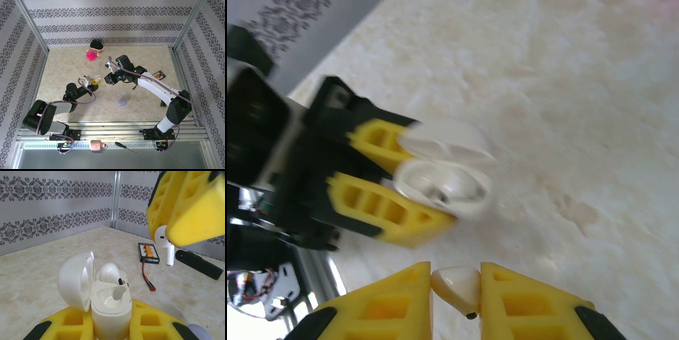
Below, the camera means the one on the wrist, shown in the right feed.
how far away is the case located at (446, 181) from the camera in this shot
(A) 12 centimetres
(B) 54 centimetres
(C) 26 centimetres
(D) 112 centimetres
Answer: (A)
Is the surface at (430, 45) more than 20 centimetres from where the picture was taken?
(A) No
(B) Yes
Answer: (B)
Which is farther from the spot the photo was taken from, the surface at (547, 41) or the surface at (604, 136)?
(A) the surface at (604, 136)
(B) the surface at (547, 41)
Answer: (B)
